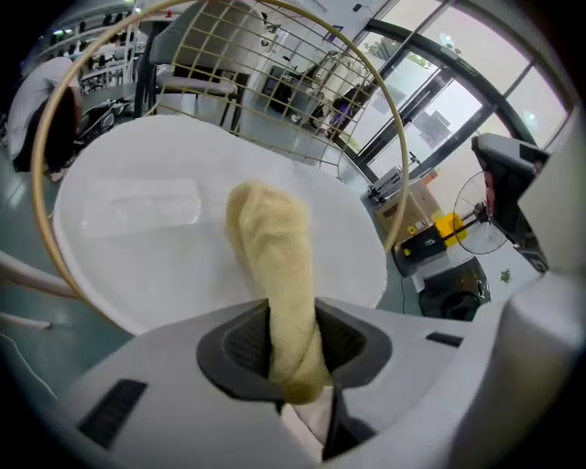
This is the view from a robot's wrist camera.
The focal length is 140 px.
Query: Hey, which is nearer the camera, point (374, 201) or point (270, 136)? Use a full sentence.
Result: Out of point (374, 201) and point (270, 136), closest to the camera is point (270, 136).
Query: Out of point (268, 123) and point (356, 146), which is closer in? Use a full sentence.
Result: When point (268, 123) and point (356, 146) are compared by distance to the camera, the closer is point (268, 123).
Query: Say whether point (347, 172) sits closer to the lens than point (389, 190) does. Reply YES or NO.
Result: NO.
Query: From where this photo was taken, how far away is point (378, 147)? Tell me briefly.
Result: In camera coordinates, point (378, 147) has a depth of 190 cm.
